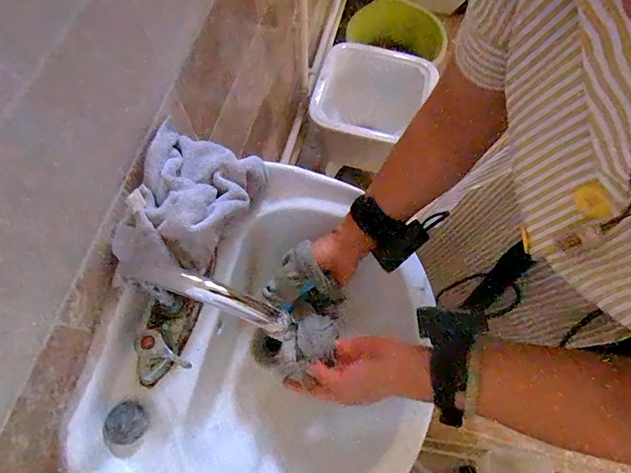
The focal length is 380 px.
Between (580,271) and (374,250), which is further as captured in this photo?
(374,250)

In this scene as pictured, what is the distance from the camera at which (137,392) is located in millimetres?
443

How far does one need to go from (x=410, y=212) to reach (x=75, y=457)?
1.524ft

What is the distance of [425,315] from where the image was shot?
432 millimetres

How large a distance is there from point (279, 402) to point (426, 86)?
105.0 centimetres

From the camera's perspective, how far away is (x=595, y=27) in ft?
0.654

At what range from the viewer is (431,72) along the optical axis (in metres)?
1.201

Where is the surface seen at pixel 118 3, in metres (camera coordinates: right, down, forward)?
(-0.185, -0.220, 0.356)

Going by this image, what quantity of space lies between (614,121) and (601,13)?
0.193 ft

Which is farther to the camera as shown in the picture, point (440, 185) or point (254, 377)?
point (254, 377)

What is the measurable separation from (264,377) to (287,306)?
136mm

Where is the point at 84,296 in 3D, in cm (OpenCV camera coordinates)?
(-25.0, 6.5, 40.8)

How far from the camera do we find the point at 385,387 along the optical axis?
1.421 feet

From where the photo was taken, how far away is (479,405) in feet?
1.211

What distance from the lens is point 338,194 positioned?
1.891 feet

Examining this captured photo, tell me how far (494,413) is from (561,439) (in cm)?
5.5

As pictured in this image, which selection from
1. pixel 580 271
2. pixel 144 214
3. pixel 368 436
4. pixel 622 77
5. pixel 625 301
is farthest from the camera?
pixel 368 436

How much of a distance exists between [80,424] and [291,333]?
25.0cm

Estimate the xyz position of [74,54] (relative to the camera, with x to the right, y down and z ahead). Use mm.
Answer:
(-227, -171, 356)

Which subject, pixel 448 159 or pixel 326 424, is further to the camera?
pixel 326 424

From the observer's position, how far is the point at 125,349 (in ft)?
1.454

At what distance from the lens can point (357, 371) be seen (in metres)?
0.450

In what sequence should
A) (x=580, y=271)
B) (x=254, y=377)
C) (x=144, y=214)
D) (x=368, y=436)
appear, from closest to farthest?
(x=580, y=271), (x=144, y=214), (x=368, y=436), (x=254, y=377)
